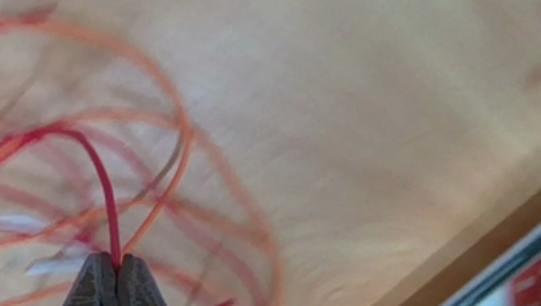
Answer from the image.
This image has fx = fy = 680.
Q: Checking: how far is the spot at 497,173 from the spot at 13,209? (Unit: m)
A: 0.155 m.
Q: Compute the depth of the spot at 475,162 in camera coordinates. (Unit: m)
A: 0.234 m.
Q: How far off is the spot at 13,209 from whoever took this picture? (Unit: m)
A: 0.194 m.
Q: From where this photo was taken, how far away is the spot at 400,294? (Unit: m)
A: 0.250 m.
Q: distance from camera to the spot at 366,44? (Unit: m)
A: 0.205 m.
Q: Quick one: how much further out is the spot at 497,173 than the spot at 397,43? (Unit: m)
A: 0.031 m.
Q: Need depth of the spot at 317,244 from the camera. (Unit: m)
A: 0.231 m.
